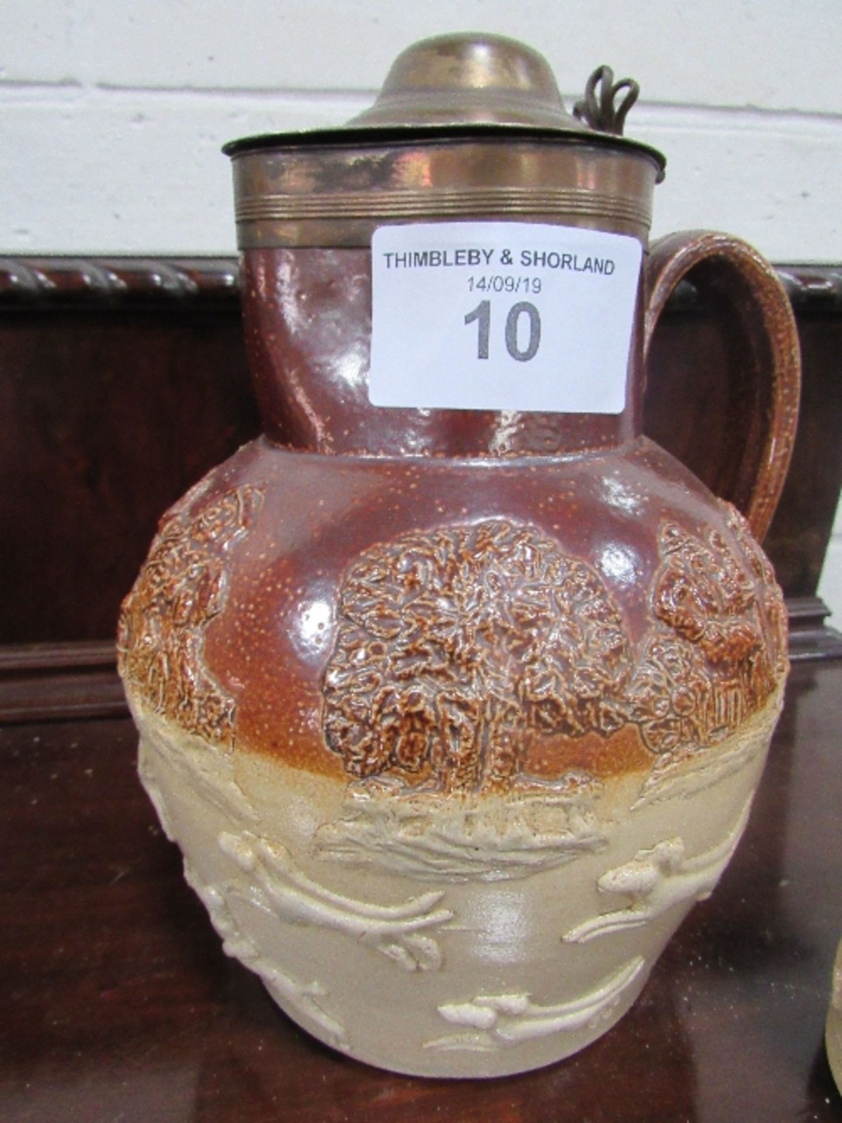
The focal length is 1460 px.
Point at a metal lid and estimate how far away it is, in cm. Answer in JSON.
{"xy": [472, 100], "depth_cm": 34.5}
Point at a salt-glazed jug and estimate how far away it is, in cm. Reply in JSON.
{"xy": [464, 577], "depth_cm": 32.9}
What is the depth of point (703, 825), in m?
0.351
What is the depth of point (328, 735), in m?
0.325
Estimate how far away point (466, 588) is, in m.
0.328
